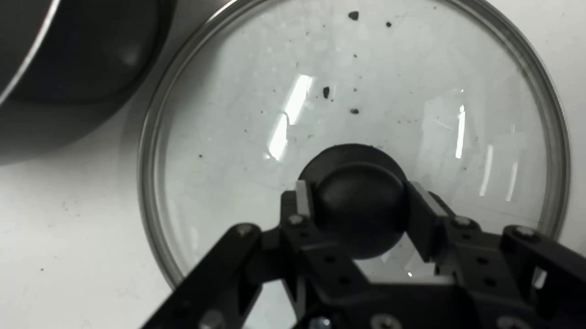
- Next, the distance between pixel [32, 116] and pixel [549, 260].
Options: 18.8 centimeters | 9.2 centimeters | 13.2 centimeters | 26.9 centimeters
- 18.8 centimeters
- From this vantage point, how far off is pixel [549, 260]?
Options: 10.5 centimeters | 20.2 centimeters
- 10.5 centimeters
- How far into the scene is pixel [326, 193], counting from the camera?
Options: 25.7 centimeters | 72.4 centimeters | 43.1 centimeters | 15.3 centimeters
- 15.3 centimeters
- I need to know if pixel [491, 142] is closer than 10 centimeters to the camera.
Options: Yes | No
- No
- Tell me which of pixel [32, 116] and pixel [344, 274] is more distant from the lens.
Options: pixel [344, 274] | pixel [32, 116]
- pixel [32, 116]
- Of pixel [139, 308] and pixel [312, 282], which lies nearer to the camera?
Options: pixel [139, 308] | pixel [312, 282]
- pixel [312, 282]
